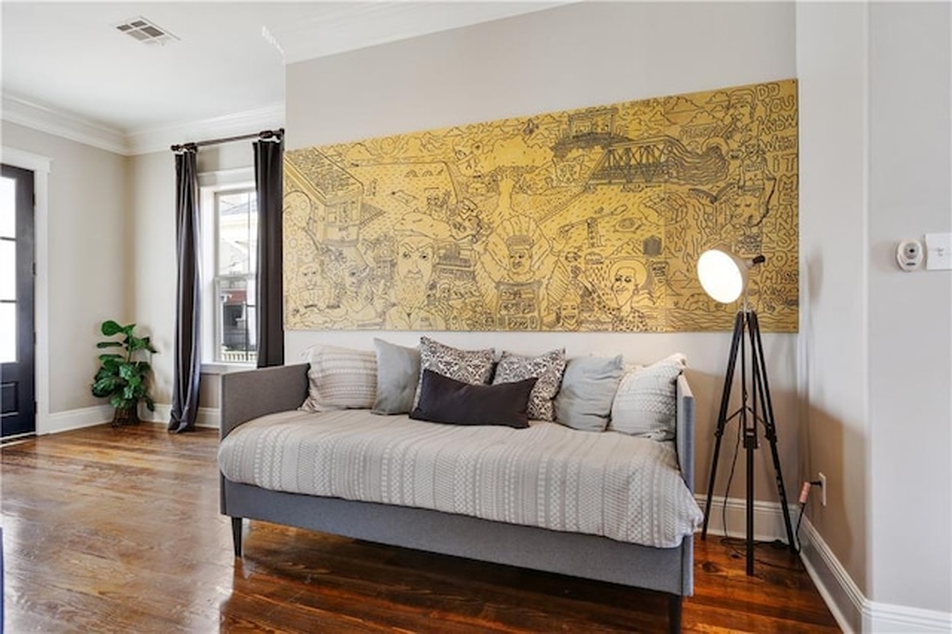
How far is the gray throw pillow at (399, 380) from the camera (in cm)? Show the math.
Edge pixels: (397, 344), (396, 415)
True size ≈ 37.5 cm
Size in the image = √((397 − 396)² + (415 − 344)²) = 71 px
Focal length ≈ 520 px
Distance = focal length × true size ÷ size in the image = 520 × 37.5 ÷ 71 = 274.6 cm
